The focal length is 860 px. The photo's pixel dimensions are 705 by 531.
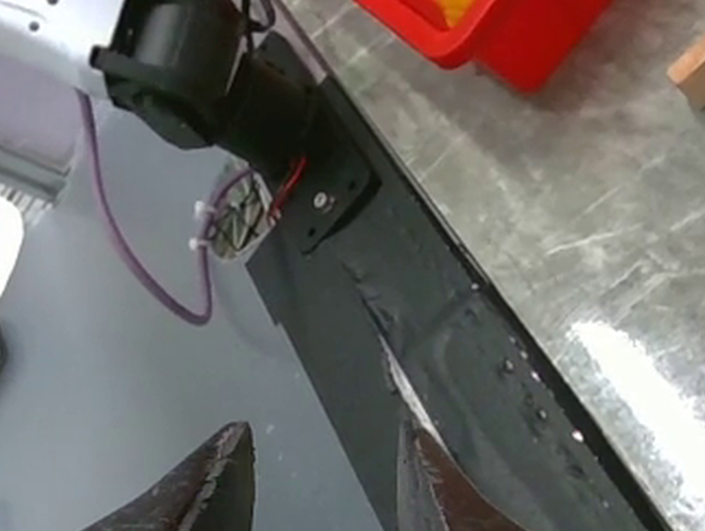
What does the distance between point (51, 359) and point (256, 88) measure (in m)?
0.358

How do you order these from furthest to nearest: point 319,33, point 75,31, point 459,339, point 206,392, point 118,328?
point 118,328, point 319,33, point 206,392, point 75,31, point 459,339

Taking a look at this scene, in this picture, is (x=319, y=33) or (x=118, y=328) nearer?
(x=319, y=33)

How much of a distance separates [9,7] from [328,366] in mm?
268

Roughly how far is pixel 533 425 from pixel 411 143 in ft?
0.664

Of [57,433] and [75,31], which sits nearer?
[75,31]

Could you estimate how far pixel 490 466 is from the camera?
0.410m

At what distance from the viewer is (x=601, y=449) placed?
37.7 centimetres

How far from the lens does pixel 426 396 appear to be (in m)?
0.451

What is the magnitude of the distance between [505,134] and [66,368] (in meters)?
0.455

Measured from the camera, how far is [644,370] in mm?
375

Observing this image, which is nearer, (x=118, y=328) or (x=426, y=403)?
(x=426, y=403)

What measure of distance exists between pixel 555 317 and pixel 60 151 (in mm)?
607

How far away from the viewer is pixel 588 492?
371mm

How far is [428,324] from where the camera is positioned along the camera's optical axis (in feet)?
1.534

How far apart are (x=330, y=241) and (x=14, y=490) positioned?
1.330ft

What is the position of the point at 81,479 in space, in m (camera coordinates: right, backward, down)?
(-0.215, -0.670, 0.170)

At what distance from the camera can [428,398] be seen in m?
0.450

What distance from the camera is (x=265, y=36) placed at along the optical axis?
0.687 metres

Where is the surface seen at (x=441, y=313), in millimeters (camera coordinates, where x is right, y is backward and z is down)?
(48, -464, 26)

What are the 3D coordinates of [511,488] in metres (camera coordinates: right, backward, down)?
(0.075, -0.398, 0.105)

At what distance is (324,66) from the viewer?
0.620m

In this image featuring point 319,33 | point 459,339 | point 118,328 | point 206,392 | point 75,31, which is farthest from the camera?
point 118,328
